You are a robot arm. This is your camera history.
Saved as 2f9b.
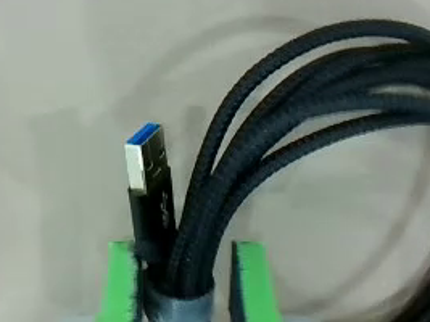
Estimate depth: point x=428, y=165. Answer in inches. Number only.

7.2

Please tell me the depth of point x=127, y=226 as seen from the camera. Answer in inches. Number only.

7.0

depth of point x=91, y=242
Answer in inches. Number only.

7.0

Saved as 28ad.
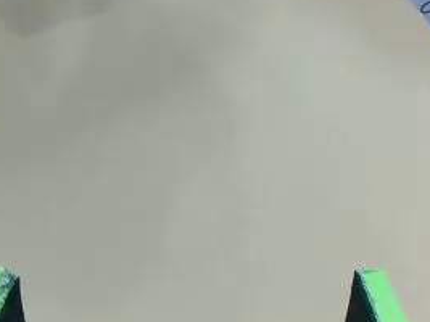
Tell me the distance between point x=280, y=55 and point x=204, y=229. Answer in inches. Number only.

6.7

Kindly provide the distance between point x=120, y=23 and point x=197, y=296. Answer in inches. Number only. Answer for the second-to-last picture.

3.0

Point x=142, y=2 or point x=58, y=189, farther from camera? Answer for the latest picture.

point x=142, y=2

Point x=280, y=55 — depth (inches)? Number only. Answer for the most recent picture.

19.2

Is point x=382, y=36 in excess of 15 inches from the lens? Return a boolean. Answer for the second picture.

True

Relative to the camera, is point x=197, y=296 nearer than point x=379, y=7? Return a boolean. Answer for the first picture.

True

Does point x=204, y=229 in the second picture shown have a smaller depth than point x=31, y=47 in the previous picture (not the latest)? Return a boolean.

False

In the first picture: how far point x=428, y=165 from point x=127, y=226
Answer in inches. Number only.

3.9

